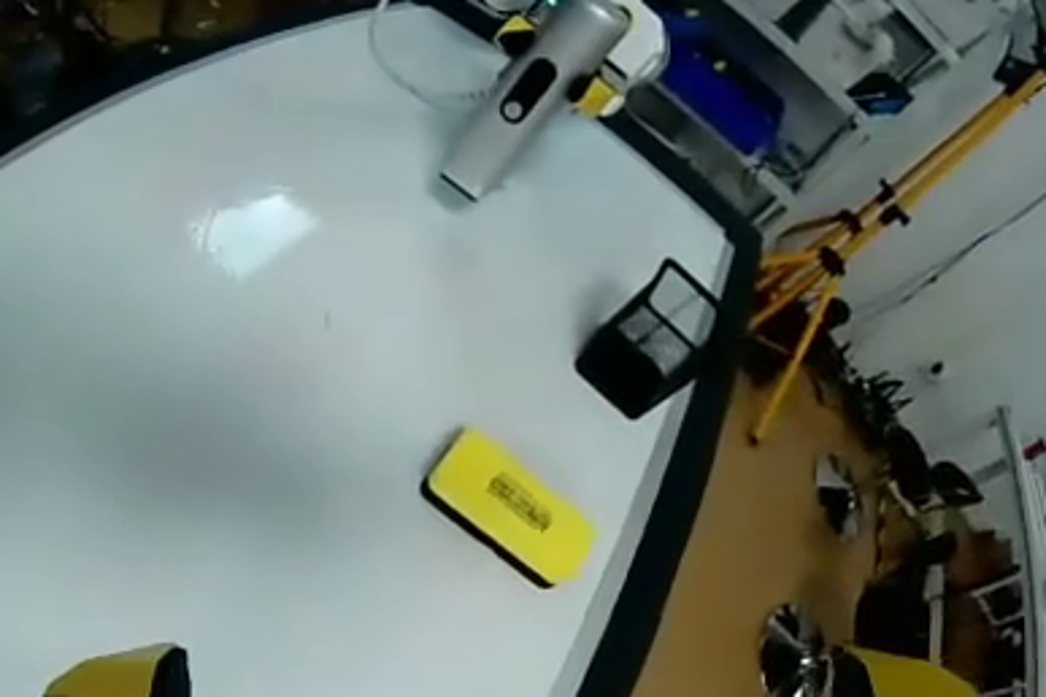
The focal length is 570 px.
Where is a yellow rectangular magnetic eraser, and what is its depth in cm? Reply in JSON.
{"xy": [477, 482], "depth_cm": 34.4}
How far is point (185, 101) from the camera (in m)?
0.394
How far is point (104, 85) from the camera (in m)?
0.357
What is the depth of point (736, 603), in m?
1.516
